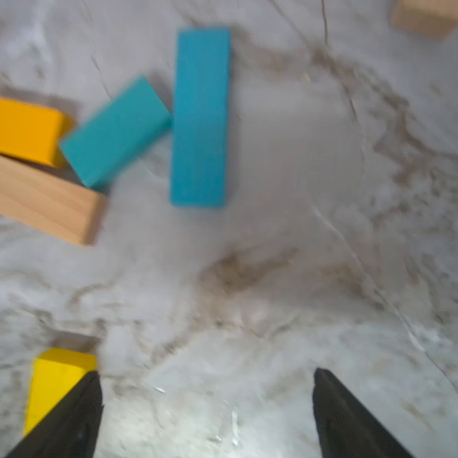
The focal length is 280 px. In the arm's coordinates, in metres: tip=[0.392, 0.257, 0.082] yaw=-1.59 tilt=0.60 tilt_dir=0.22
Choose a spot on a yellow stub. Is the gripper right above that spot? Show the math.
Yellow stub: pixel (62, 367)
Spot straight below the gripper: (227, 340)
Offset right in the image: about -0.086 m
Offset up in the image: about -0.013 m
Image right, in the arm's axes = (cos(yaw), sin(yaw)) = (cos(-1.59), sin(-1.59)) = (-0.019, -1.000)
Image up, in the arm's axes = (-sin(yaw), cos(yaw)) = (1.000, -0.019)
Move = offset right * image right + offset up * image up = -0.086 * (-0.019, -1.000) + (-0.013) * (1.000, -0.019) = (-0.011, 0.086) m
New position = tip + move = (0.392, 0.257) + (-0.011, 0.086) = (0.381, 0.343) m
Length of the move = sqrt((-0.011)^2 + 0.086^2) = 0.087 m
Lined up (within 0.02 m)? 0.087 >= 0.02, so no
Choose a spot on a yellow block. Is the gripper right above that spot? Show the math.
Yellow block: pixel (13, 128)
Spot straight below the gripper: (227, 340)
Offset right in the image: about -0.120 m
Offset up in the image: about 0.109 m
Image right, in the arm's axes = (cos(yaw), sin(yaw)) = (cos(-1.59), sin(-1.59)) = (-0.019, -1.000)
Image up, in the arm's axes = (-sin(yaw), cos(yaw)) = (1.000, -0.019)
Move = offset right * image right + offset up * image up = -0.120 * (-0.019, -1.000) + 0.109 * (1.000, -0.019) = (0.111, 0.118) m
New position = tip + move = (0.392, 0.257) + (0.111, 0.118) = (0.503, 0.375) m
Length of the move = sqrt(0.111^2 + 0.118^2) = 0.162 m
Lined up (within 0.02 m)? 0.162 >= 0.02, so no
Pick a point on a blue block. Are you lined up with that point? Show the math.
Blue block: pixel (203, 45)
Spot straight below the gripper: (227, 340)
Offset right in the image: about -0.012 m
Offset up in the image: about 0.146 m
Image right, in the arm's axes = (cos(yaw), sin(yaw)) = (cos(-1.59), sin(-1.59)) = (-0.019, -1.000)
Image up, in the arm's axes = (-sin(yaw), cos(yaw)) = (1.000, -0.019)
Move = offset right * image right + offset up * image up = -0.012 * (-0.019, -1.000) + 0.146 * (1.000, -0.019) = (0.146, 0.009) m
New position = tip + move = (0.392, 0.257) + (0.146, 0.009) = (0.538, 0.266) m
Length of the move = sqrt(0.146^2 + 0.009^2) = 0.146 m
Lined up (within 0.02 m)? 0.146 >= 0.02, so no
